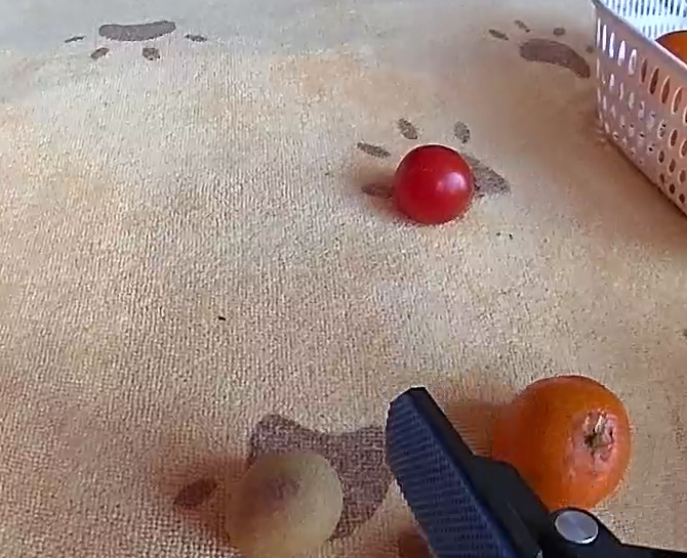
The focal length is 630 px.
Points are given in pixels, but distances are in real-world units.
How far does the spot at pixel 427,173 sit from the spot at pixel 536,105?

11.9 centimetres.

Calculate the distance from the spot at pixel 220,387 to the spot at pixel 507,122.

19.7 centimetres.

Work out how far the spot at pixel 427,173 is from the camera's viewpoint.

23.0 centimetres.

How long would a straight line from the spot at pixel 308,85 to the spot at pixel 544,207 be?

12.3 centimetres.

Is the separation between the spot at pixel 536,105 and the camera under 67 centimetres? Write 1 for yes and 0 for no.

1

